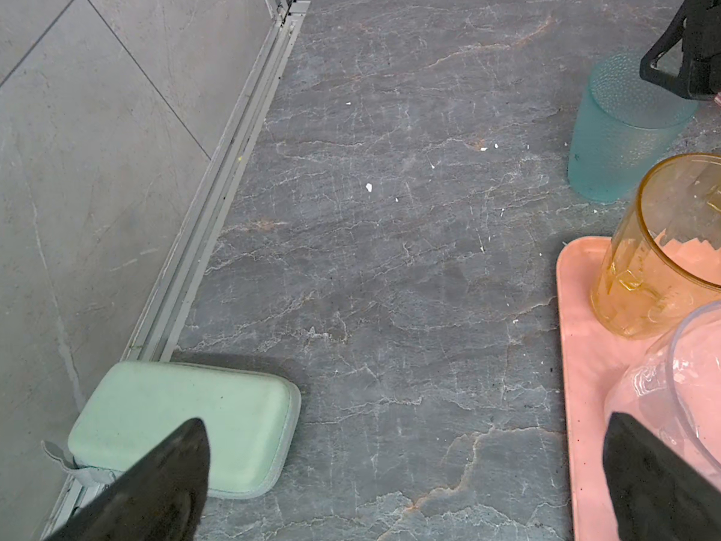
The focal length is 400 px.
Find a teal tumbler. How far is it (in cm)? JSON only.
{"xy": [630, 118], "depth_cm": 29.7}
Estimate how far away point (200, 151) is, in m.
0.508
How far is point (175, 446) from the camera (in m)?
0.078
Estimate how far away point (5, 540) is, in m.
0.321
